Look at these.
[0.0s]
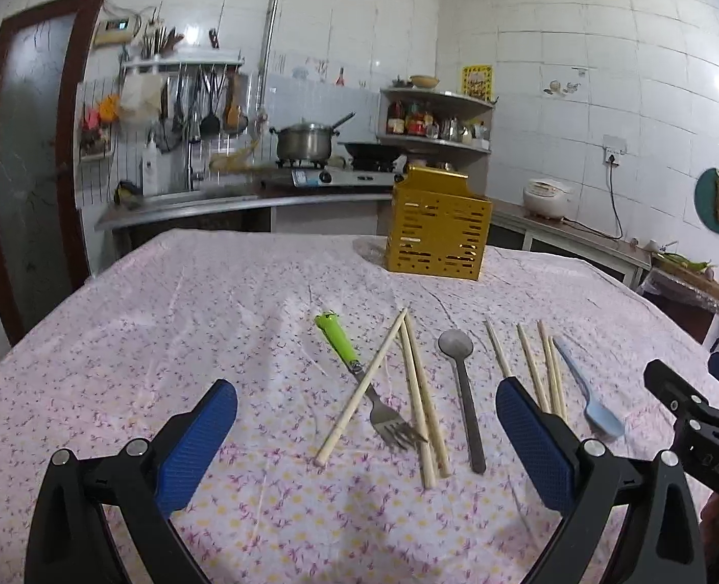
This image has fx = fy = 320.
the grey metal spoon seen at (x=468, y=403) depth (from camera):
23.2cm.
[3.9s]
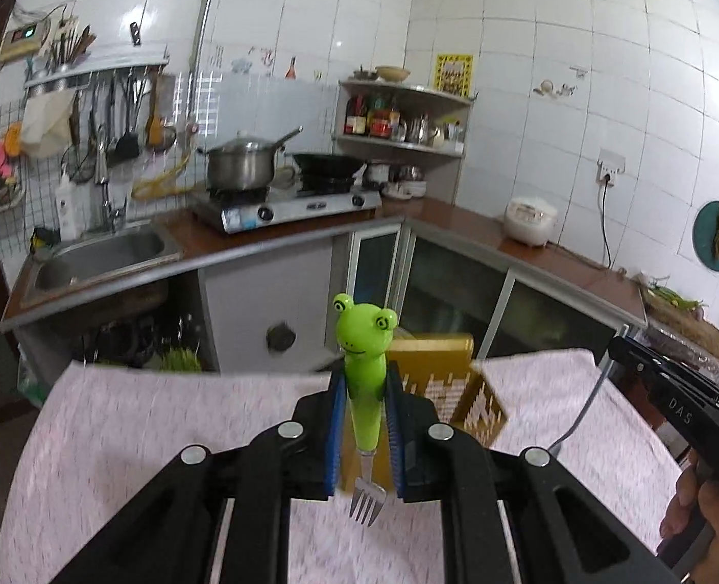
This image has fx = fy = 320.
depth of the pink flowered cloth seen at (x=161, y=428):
32.4cm.
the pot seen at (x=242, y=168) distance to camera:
93.6cm.
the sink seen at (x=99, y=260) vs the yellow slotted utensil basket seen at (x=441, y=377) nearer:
The yellow slotted utensil basket.
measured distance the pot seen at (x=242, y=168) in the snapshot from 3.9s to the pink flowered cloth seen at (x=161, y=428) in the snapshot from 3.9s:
85.6cm.
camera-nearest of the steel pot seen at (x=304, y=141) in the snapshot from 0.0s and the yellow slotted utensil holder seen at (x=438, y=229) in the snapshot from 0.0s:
The yellow slotted utensil holder.
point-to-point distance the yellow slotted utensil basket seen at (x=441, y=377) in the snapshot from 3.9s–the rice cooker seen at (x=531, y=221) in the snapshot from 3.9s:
112.7cm.
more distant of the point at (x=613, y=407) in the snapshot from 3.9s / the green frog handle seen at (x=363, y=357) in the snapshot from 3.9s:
The point at (x=613, y=407) in the snapshot from 3.9s.
